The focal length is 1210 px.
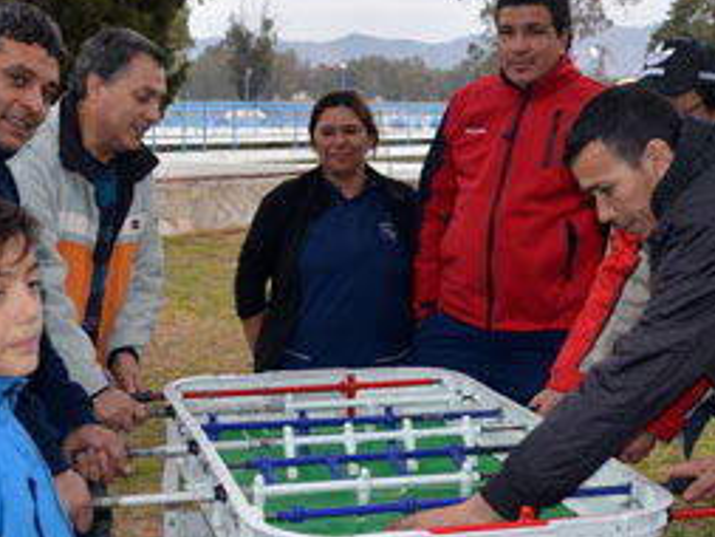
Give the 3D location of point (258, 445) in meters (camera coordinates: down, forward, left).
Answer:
(0.43, 2.98, 0.24)

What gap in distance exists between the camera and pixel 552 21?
4178 mm

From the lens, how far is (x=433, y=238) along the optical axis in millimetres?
4537

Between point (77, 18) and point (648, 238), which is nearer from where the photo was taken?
point (648, 238)

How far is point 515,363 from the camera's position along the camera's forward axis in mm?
4235

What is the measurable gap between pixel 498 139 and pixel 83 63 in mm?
1503

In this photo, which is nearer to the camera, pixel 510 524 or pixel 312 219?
pixel 510 524

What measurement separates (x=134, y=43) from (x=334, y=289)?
134 cm

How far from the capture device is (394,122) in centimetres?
3259

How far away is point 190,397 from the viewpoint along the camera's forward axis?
3554mm

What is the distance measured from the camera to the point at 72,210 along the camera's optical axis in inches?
142

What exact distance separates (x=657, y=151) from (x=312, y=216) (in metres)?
2.06

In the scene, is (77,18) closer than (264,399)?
No

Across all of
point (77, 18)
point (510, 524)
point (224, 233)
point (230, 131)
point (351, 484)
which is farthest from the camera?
point (230, 131)

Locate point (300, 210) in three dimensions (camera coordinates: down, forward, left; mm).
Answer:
(-219, 4552, 211)

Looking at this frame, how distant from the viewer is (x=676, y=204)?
2.57 metres

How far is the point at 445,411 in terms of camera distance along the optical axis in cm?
335

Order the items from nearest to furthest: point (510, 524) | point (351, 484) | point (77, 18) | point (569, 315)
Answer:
point (510, 524), point (351, 484), point (569, 315), point (77, 18)

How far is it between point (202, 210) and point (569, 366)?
1242 centimetres

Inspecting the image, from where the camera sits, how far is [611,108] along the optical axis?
266cm

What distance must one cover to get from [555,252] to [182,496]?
194 centimetres

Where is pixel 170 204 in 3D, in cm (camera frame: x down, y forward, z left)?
(-81, 1542, 236)

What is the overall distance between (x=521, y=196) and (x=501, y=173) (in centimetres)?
12
